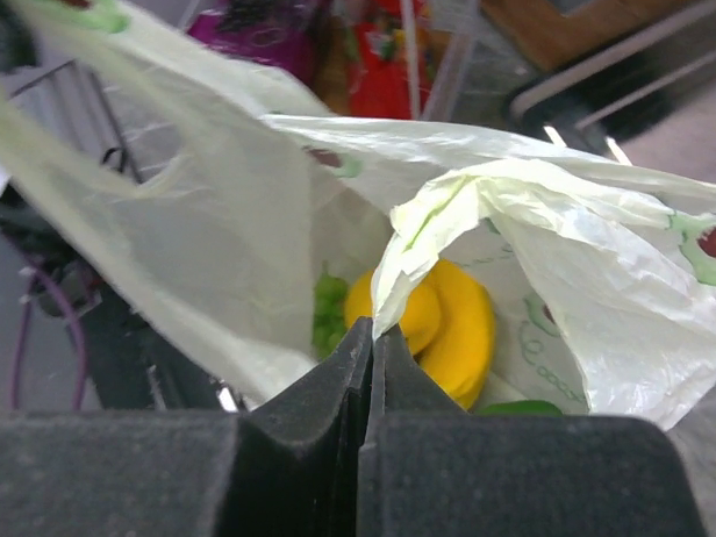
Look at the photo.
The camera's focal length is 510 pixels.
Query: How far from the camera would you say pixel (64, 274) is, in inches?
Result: 21.6in
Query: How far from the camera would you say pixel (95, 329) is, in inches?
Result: 21.5in
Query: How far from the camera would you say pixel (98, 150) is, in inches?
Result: 24.9in
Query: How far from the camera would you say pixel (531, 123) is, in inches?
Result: 20.2in
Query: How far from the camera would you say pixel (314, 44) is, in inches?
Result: 21.9in
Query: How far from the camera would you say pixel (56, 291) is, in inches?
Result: 21.2in
